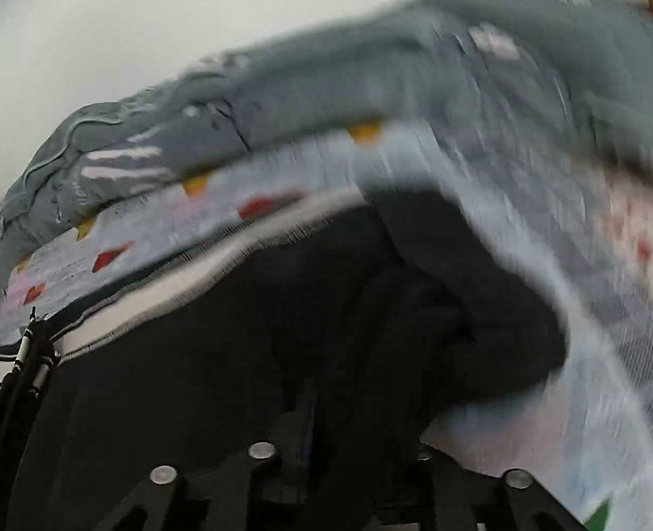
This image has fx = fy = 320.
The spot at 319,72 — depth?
34.8 cm, roughly.
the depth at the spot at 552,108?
About 29.4 cm.
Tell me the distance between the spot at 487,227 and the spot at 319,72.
roughly 27.9 cm
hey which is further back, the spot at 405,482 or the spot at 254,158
The spot at 254,158.
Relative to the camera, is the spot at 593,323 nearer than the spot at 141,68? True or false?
true
